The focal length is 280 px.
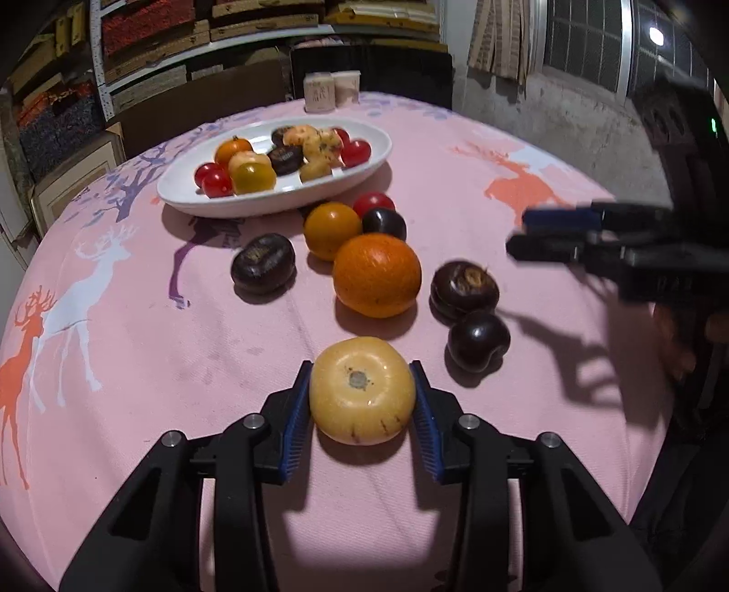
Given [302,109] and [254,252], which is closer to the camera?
[254,252]

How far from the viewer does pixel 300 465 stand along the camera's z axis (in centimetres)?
10.2

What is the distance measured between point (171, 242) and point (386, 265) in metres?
0.20

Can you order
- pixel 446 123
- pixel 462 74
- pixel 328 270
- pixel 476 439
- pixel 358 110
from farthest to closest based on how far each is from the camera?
1. pixel 462 74
2. pixel 358 110
3. pixel 446 123
4. pixel 328 270
5. pixel 476 439

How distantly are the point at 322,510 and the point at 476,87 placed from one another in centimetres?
193.9

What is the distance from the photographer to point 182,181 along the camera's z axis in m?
0.25

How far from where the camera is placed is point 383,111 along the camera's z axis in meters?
0.47

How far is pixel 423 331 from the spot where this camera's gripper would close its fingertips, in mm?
43

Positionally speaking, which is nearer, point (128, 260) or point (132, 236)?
point (128, 260)

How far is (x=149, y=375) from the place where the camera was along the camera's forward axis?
0.12 m

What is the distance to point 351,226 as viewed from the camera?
166 mm

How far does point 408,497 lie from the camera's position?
0.09 meters

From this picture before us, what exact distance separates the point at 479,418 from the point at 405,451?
4.4 cm

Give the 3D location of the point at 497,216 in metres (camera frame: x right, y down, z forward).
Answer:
(0.123, -0.076, 0.224)

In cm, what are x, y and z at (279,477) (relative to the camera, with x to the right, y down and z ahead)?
(-2.1, 4.7, 6.1)

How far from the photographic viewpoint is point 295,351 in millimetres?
139

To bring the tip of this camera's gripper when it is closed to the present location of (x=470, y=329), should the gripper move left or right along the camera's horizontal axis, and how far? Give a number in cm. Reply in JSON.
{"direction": "right", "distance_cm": 5.1}

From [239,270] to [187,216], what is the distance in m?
0.14

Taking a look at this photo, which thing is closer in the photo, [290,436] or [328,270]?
[290,436]

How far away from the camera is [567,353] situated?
0.436 ft

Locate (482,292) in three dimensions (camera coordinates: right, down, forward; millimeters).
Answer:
(66, -4, 141)

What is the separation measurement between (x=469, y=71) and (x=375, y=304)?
6.201ft

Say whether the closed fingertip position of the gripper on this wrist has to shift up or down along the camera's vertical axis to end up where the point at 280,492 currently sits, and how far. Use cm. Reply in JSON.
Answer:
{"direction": "down", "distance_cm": 4.5}

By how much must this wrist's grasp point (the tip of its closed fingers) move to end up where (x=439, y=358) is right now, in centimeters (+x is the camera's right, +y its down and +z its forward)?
(4.1, -0.5, 0.7)

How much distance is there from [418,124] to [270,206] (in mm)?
360

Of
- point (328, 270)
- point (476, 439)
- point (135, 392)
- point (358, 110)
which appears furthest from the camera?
point (358, 110)

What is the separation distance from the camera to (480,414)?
11.6 centimetres
